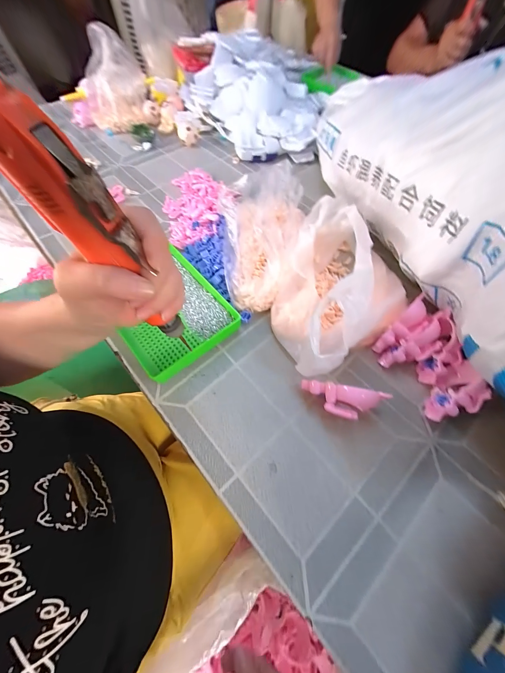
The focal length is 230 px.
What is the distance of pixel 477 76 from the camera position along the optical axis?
0.27m

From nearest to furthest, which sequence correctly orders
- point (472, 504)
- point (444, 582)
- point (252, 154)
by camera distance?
point (444, 582) < point (472, 504) < point (252, 154)

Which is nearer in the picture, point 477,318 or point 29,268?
point 477,318

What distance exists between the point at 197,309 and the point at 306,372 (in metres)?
0.19

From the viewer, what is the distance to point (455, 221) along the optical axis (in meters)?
0.27

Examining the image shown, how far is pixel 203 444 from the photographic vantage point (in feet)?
0.97

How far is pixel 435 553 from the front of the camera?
9.93 inches

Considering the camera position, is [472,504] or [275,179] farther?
[275,179]

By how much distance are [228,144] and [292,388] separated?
26.10 inches

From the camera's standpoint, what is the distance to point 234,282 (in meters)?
0.37

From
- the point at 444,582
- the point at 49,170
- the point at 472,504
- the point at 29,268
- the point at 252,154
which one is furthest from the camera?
the point at 29,268

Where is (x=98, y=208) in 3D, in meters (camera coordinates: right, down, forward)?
(-0.089, -0.074, 0.135)

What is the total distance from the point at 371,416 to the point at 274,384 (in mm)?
135

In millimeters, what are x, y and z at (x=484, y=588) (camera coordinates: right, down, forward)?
(235, 255, 238)

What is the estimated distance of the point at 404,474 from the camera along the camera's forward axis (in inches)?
11.16

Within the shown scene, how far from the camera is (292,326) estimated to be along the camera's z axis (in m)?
0.34

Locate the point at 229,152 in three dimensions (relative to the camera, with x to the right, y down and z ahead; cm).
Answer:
(-5.9, -47.7, 60.8)

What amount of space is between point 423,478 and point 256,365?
24.6 centimetres

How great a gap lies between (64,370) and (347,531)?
1.832ft

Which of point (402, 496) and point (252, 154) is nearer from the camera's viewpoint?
point (402, 496)

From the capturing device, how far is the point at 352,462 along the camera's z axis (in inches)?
11.40

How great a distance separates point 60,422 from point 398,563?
437mm

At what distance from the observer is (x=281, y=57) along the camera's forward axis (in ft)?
2.61
